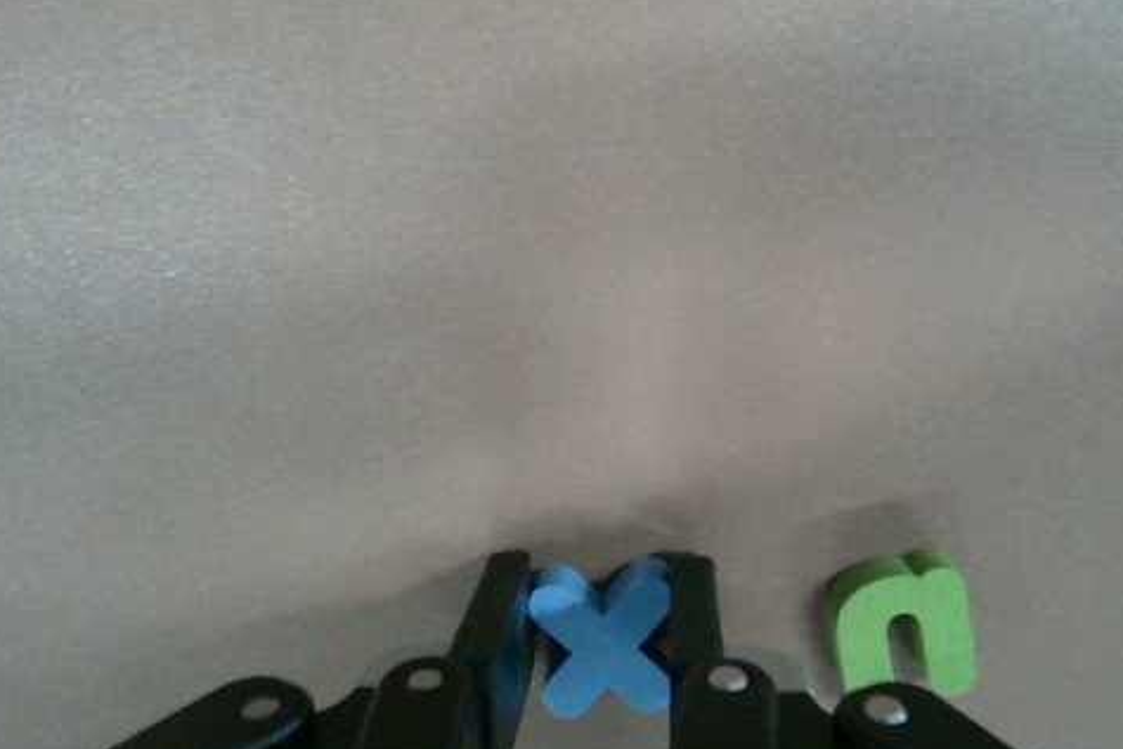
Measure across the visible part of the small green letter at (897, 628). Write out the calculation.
Physical size ≈ 2.4 cm
Edge pixels: (832, 637), (971, 619)
Size in pixels = sqrt((971 - 832)^2 + (637 - 619)^2) = 140 px
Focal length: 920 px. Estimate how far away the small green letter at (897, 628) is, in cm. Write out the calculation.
Distance from the camera = focal length * physical size / size in pixels = 920 * 2.4 / 140 = 15.8 cm
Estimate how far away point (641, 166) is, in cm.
14.8
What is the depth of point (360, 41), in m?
0.143
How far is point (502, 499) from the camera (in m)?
0.155
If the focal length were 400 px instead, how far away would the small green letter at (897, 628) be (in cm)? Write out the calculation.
Distance from the camera = focal length * physical size / size in pixels = 400 * 2.4 / 140 = 6.9 cm
